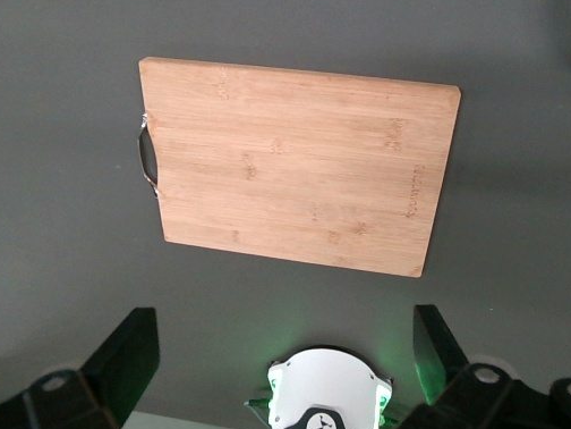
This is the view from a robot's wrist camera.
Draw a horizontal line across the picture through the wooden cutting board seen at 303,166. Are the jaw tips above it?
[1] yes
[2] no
2
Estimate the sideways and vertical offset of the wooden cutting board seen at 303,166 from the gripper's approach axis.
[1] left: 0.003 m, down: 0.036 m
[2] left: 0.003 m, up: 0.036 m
2
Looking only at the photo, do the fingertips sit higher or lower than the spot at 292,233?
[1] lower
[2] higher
1
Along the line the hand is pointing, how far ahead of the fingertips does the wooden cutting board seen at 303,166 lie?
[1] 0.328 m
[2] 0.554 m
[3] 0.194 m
1
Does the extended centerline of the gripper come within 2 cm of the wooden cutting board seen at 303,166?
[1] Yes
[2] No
2
